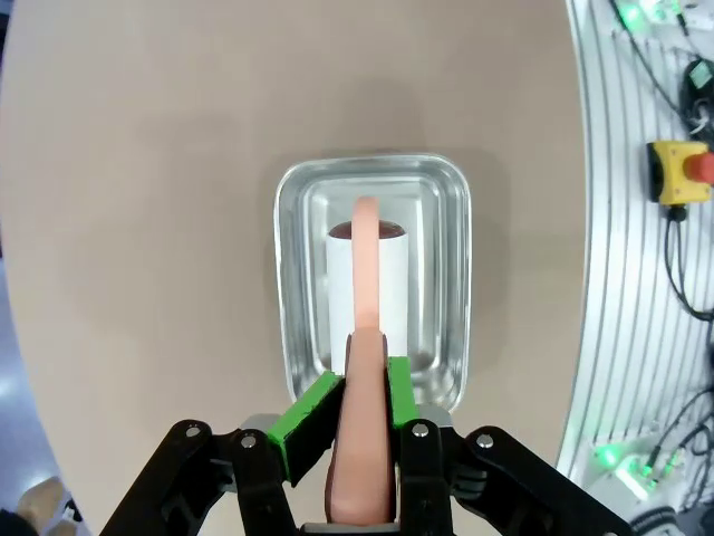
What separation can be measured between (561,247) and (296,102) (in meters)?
0.246

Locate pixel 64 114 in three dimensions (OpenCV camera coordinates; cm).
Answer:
(-28.7, -15.7, 30.4)

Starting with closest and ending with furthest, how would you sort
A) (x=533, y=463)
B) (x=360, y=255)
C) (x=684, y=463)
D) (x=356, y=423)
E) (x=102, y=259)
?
(x=533, y=463) < (x=356, y=423) < (x=360, y=255) < (x=102, y=259) < (x=684, y=463)

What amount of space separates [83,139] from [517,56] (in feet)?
1.291

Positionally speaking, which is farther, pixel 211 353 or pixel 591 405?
pixel 591 405

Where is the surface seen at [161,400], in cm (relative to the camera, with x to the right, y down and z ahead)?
(-19.0, 12.3, 35.2)

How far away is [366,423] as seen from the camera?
11.5 cm

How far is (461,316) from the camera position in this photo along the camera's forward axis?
27.8cm

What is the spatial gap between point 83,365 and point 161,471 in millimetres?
358

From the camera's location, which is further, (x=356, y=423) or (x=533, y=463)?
(x=356, y=423)

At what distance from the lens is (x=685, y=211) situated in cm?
40.6

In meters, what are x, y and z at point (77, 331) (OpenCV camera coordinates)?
(-0.284, 0.058, 0.344)

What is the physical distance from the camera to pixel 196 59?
29.2cm

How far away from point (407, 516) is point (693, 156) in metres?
0.516

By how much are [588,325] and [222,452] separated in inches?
19.71

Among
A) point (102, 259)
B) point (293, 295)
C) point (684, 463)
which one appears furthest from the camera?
point (684, 463)

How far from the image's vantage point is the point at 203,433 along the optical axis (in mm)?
101

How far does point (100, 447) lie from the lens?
0.370 meters

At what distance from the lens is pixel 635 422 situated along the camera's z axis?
0.492 metres

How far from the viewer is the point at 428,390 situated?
308mm

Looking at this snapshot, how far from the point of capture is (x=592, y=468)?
502 mm

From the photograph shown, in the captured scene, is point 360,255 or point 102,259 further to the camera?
point 102,259

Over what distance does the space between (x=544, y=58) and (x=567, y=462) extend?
53.8 centimetres
